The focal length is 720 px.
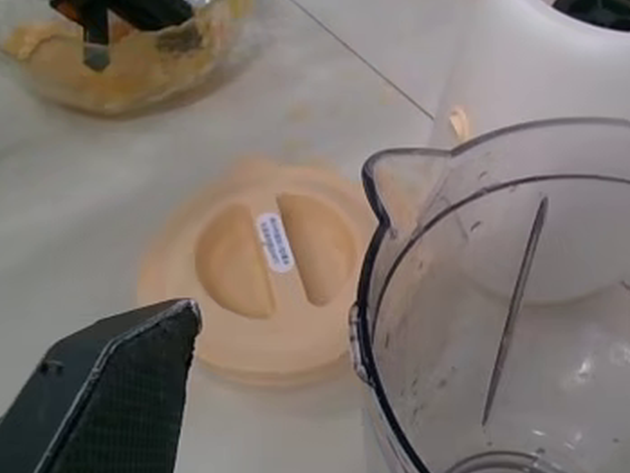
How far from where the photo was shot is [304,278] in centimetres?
34.0

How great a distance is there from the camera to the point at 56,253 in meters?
0.373

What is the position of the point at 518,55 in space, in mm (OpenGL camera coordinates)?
(80, 71, -275)

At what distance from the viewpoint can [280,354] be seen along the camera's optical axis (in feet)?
1.019

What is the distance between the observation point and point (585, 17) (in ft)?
0.947

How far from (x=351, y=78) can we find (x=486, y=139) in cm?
30.7

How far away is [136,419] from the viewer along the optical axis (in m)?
0.078

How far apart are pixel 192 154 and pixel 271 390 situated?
0.161 meters

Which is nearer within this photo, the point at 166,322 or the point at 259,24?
the point at 166,322

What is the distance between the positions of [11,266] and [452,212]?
267 millimetres

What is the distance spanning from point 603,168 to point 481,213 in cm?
3.3

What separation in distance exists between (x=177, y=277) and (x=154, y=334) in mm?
253

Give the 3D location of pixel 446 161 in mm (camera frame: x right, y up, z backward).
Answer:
(31, 17, -165)

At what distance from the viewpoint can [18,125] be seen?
432mm

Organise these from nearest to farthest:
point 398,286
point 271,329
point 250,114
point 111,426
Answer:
point 111,426 < point 398,286 < point 271,329 < point 250,114

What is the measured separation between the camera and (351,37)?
0.492m

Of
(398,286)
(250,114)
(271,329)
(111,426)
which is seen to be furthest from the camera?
(250,114)

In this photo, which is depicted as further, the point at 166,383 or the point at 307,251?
the point at 307,251

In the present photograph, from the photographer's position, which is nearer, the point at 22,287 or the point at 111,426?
the point at 111,426

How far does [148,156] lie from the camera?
41.6cm

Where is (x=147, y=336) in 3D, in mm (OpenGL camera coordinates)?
(-19, -12, -85)

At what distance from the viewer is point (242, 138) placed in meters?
0.427

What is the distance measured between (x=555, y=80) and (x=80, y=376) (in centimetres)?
23.8
